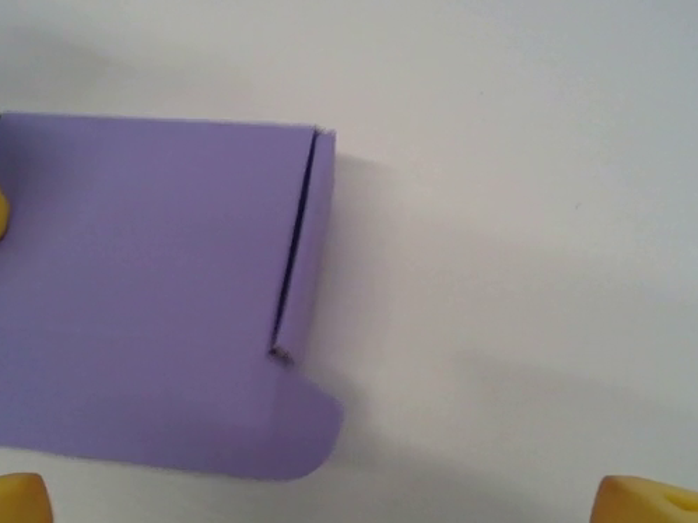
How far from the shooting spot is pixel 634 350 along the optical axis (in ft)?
0.677

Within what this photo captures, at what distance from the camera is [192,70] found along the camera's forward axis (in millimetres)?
306

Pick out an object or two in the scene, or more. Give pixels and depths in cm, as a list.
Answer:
- box [125, 278]: 18.2 cm

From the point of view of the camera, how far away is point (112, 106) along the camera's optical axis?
290mm

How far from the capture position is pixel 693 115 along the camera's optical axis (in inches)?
10.96

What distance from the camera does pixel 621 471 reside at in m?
0.181

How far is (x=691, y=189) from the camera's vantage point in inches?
9.90

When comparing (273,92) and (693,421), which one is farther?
(273,92)

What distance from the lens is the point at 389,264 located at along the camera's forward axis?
23.0 cm

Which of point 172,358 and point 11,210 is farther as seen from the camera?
point 11,210

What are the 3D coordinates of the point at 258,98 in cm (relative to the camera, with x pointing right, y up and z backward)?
(-4.8, 8.6, -29.2)

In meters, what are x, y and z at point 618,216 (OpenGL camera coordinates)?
(0.117, 0.020, -0.243)

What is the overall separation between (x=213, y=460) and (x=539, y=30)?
0.291m

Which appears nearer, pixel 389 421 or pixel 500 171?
pixel 389 421

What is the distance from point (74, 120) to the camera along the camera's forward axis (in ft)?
0.737

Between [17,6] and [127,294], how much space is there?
0.280 metres

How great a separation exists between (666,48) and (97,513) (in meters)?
0.351

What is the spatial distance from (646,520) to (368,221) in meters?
0.176
